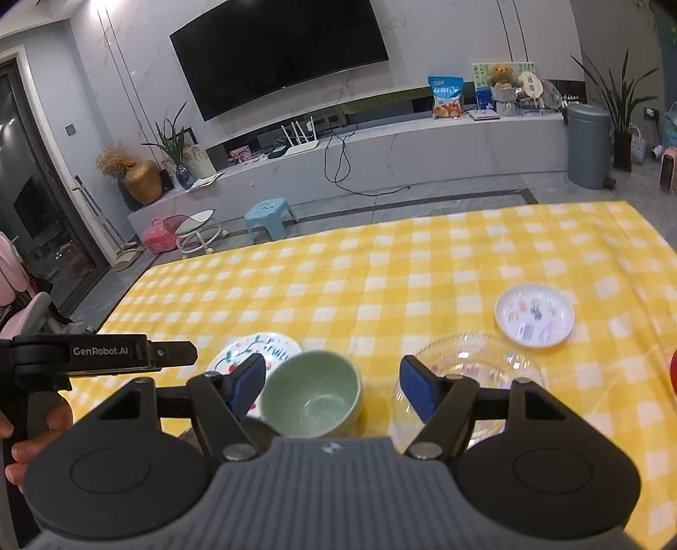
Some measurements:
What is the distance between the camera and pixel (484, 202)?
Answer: 1.307 meters
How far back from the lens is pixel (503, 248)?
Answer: 0.418 meters
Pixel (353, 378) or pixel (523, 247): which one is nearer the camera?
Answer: pixel (353, 378)
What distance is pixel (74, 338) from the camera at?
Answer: 0.125 meters
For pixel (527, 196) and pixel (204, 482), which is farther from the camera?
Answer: pixel (527, 196)
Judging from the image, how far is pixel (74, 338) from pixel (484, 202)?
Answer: 1.497 meters
